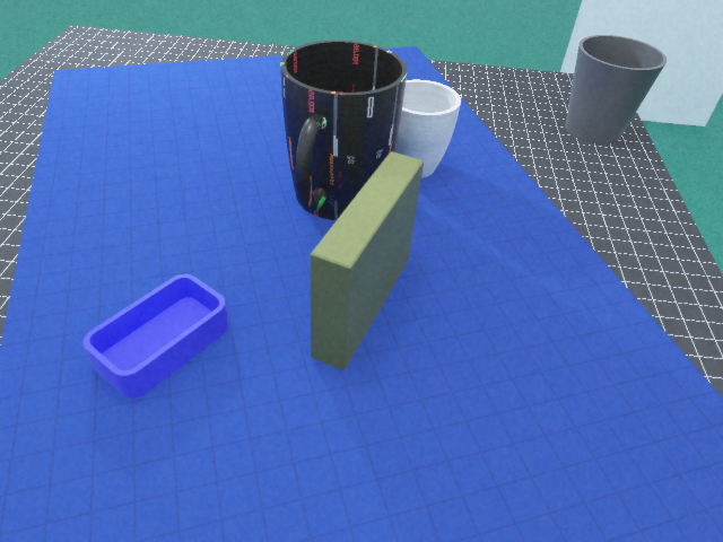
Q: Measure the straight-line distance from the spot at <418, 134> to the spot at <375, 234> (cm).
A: 16.5
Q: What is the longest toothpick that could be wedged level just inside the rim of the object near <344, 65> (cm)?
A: 7.7
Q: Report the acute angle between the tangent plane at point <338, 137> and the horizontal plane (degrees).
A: 88
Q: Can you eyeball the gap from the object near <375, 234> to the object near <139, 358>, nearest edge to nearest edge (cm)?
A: 5.4
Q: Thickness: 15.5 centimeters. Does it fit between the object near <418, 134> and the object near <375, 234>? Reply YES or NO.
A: NO.
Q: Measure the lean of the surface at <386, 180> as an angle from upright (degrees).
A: 90
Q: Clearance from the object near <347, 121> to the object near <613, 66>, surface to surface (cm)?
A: 18.8
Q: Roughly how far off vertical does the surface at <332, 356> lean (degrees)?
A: 0
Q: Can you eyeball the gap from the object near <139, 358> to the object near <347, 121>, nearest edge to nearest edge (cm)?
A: 8.2
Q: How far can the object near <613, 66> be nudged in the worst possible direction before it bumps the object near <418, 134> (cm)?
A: 12.8
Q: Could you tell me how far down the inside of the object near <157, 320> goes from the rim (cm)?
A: 1.7
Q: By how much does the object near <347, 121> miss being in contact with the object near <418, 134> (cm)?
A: 0.6
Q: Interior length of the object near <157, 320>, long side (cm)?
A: 6.6
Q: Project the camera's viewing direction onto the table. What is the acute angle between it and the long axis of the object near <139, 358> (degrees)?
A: 35
